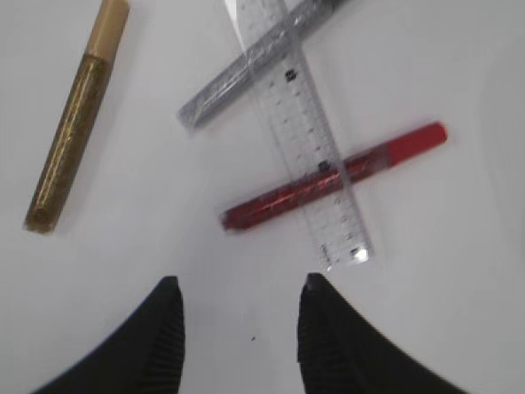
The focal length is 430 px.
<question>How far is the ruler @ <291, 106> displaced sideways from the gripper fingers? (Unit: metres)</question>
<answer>Right 0.030 metres</answer>
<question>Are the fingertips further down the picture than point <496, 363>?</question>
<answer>No</answer>
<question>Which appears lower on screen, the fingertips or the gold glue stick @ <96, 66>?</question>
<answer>The fingertips</answer>
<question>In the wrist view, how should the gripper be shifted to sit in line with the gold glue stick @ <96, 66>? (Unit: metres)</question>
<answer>Left 0.071 metres; up 0.041 metres</answer>
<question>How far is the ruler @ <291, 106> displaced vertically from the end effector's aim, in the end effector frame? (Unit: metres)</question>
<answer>Up 0.021 metres</answer>
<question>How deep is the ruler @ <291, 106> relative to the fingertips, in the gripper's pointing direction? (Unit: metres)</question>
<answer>0.128 metres</answer>
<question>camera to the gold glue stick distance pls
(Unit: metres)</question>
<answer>0.227 metres</answer>
